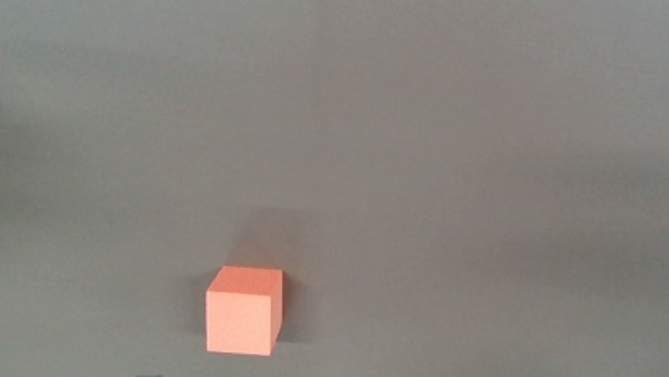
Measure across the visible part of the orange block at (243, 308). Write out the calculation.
Physical size ≈ 8.1 cm
Edge pixels: (242, 352), (245, 268)
Size in the image = √((245 − 242)² + (352 − 268)²) = 84 px
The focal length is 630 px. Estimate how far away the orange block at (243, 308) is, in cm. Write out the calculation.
Depth = focal length × physical size ÷ size in the image = 630 × 8.1 ÷ 84 = 60.8 cm
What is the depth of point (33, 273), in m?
0.64
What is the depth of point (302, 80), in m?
0.59
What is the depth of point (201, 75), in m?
0.59
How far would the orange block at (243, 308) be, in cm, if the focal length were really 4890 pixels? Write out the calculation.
Depth = focal length × physical size ÷ size in the image = 4890 × 8.1 ÷ 84 = 471.5 cm
